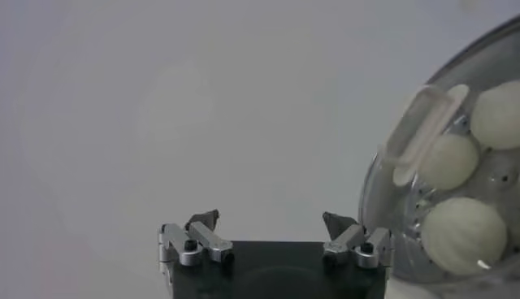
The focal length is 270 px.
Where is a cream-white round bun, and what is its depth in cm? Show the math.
Position in the image: (496, 114)
Edge pixels: (495, 87), (495, 148)
Apparent size = 148 - 87 = 61 px
True size ≈ 7.3 cm
Distance from the camera = focal length * true size / apparent size = 270 * 7.3 / 61 = 32.3 cm
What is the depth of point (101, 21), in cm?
54.7
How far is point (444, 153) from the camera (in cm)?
33.7
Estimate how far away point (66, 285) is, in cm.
58.6
